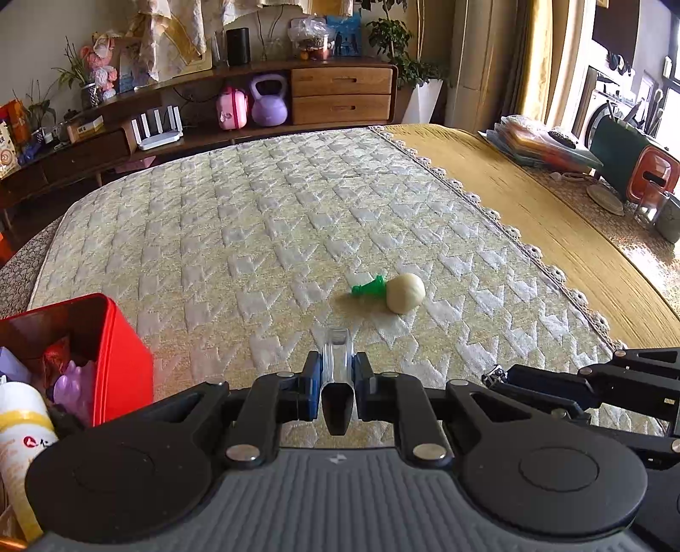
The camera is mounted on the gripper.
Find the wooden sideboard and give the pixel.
[340, 94]
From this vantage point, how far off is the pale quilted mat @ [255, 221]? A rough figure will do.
Along the camera's viewing axis, the pale quilted mat @ [255, 221] is 31 cm out.
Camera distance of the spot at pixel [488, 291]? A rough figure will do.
The camera sees the spot at pixel [488, 291] at a depth of 25 cm.
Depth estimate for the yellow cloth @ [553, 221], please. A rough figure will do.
The yellow cloth @ [553, 221] has a depth from the camera of 33 cm.
